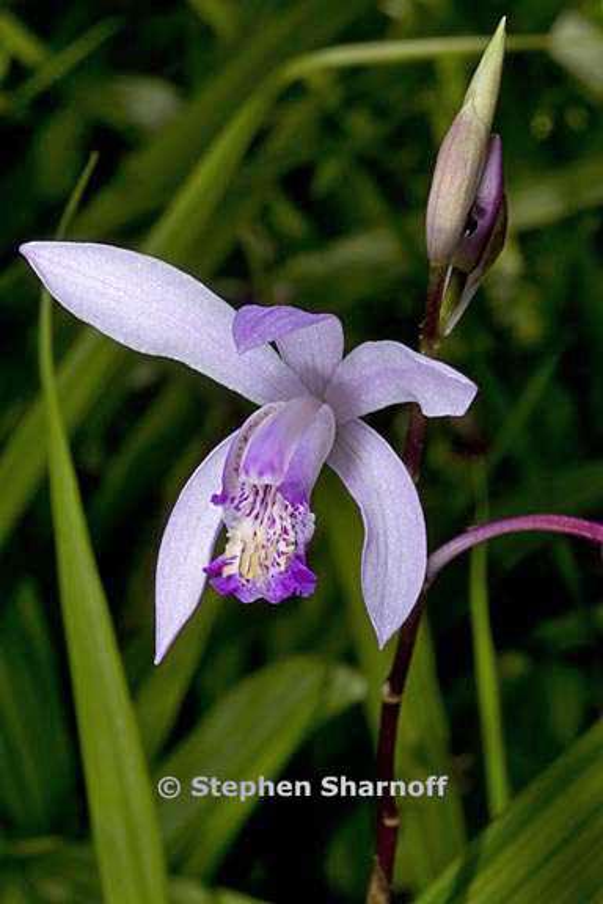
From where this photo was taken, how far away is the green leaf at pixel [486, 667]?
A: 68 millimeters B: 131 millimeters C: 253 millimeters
C: 253 millimeters
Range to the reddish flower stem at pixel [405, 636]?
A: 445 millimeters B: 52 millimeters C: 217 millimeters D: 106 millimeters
C: 217 millimeters
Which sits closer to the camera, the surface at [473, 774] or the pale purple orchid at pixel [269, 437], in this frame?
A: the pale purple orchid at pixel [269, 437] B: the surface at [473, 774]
A: the pale purple orchid at pixel [269, 437]
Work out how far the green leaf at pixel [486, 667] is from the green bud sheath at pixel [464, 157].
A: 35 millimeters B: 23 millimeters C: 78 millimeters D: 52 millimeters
C: 78 millimeters
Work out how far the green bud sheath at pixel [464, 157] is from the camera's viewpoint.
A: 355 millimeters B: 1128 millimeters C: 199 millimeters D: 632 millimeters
C: 199 millimeters
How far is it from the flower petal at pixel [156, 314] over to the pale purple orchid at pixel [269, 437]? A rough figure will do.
18 millimeters
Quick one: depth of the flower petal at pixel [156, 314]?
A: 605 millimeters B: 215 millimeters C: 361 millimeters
B: 215 millimeters
